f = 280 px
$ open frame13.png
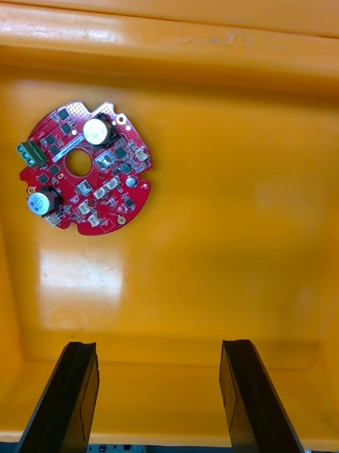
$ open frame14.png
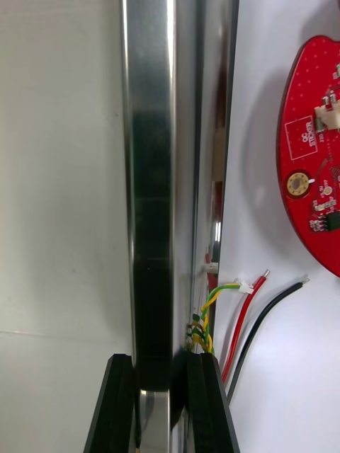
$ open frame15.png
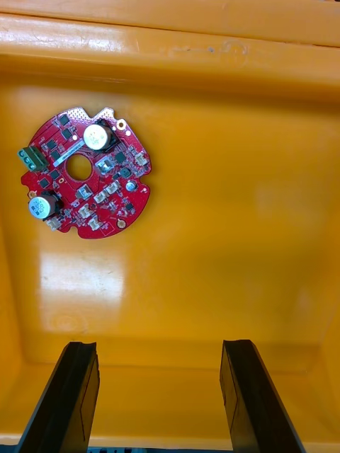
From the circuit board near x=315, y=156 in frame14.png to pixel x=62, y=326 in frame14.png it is 4 inches.
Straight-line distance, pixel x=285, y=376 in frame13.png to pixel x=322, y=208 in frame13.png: 7 inches.
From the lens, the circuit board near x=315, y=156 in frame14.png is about 3 inches away.
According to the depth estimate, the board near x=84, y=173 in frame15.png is 8 inches from the camera.
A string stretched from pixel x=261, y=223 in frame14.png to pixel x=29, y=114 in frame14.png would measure 3 inches.
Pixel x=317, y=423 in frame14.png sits 5 inches from the camera.
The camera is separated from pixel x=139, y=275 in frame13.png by 10 inches.
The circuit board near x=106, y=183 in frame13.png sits 8 inches from the camera.
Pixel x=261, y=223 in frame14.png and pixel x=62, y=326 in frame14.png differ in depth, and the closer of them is pixel x=261, y=223 in frame14.png.
